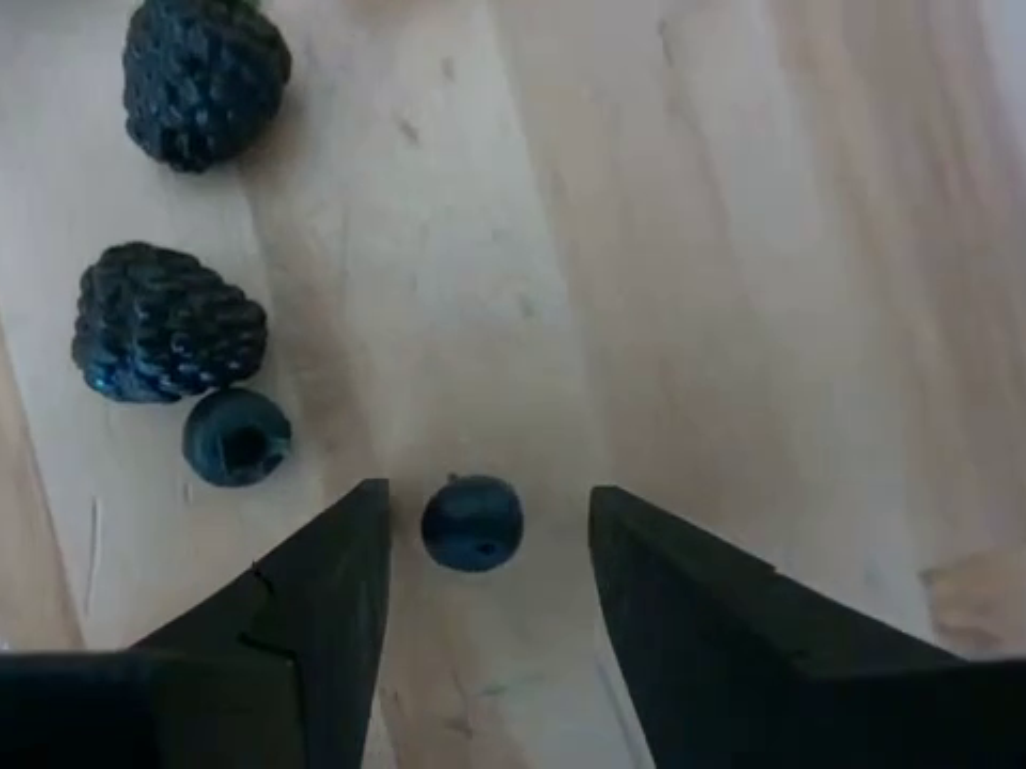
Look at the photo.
To fit around the small dark round berry at pixel (x=236, y=447), the fingers should spread 1.5 cm.
The small dark round berry at pixel (x=236, y=447) appears at a camera distance of 10.2 cm.
